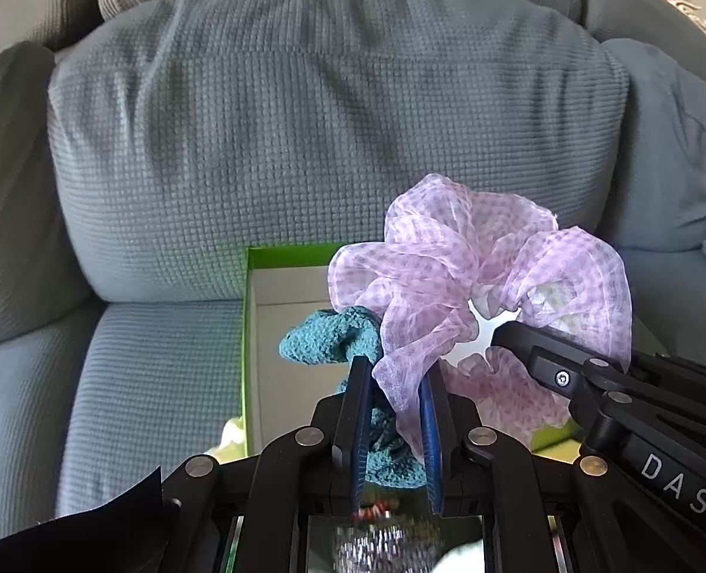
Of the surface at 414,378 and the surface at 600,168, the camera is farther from the surface at 600,168.
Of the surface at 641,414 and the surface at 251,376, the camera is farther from the surface at 251,376.
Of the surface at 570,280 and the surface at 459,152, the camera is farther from the surface at 459,152.
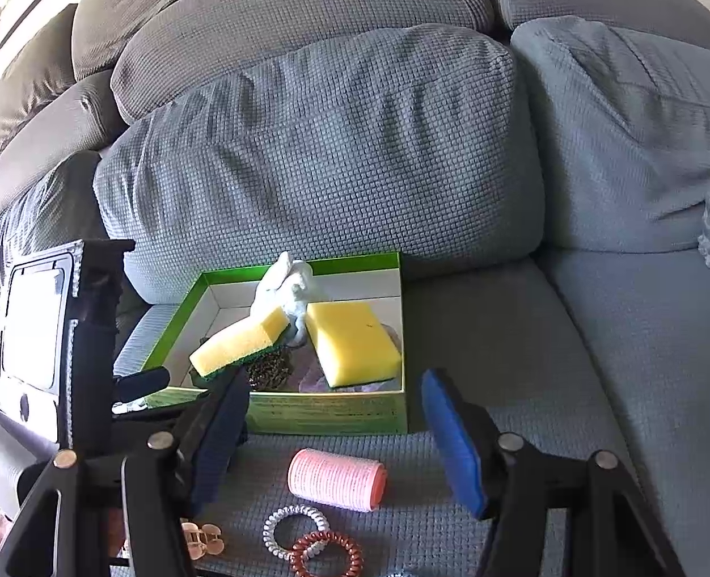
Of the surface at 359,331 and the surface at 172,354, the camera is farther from the surface at 172,354.
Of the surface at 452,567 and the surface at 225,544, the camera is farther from the surface at 225,544.
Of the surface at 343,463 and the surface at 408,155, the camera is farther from the surface at 408,155.
